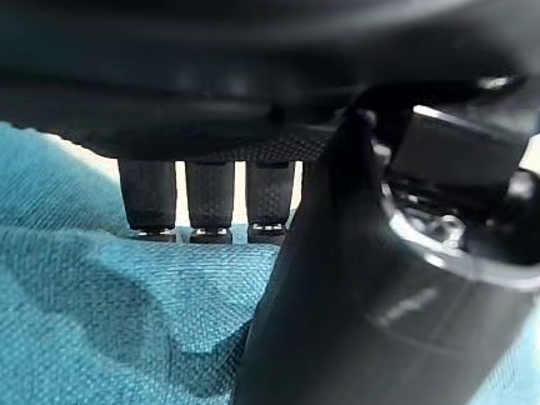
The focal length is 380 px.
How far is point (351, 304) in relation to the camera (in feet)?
0.229

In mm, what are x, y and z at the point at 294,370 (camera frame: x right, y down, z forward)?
(5, 37, 84)

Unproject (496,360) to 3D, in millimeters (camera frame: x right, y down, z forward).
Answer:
(44, 31, 75)

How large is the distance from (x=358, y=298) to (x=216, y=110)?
0.141ft

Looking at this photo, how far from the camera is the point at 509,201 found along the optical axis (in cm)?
7.7

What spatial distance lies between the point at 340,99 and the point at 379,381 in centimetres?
5.6

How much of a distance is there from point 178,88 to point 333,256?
0.137 ft

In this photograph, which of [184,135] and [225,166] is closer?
[184,135]

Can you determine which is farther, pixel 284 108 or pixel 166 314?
pixel 166 314

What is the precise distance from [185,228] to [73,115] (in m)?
0.056

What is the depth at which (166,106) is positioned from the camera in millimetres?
71

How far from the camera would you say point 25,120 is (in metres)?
0.073

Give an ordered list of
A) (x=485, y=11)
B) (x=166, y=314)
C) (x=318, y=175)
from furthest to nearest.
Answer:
(x=166, y=314) → (x=318, y=175) → (x=485, y=11)

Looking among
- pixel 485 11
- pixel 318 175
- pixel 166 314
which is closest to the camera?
pixel 485 11

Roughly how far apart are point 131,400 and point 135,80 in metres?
0.074

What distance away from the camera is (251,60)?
0.200 feet

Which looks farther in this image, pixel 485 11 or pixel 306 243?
pixel 306 243

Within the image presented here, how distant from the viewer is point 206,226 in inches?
4.61

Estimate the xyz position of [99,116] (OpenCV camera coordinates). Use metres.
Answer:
(-0.034, -0.017, 0.074)

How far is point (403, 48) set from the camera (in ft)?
0.200

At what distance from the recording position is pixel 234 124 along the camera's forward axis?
2.98 inches

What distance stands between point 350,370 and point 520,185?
50mm

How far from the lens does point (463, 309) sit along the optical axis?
67mm
